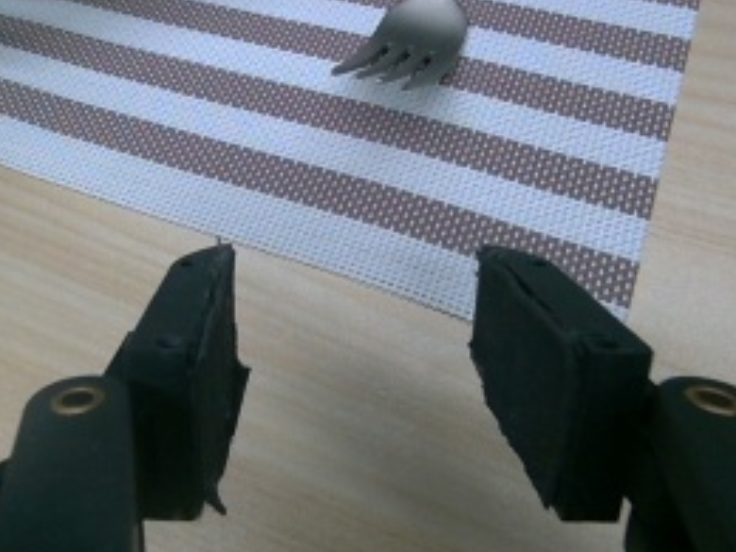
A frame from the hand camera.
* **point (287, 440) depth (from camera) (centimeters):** 12.6
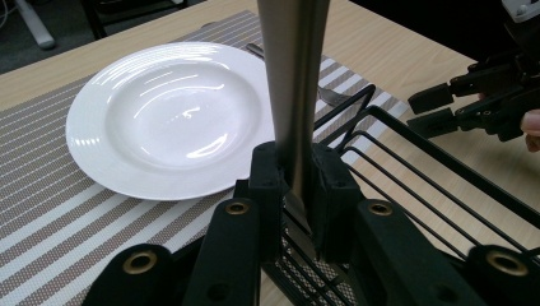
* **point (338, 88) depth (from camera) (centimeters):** 35.4
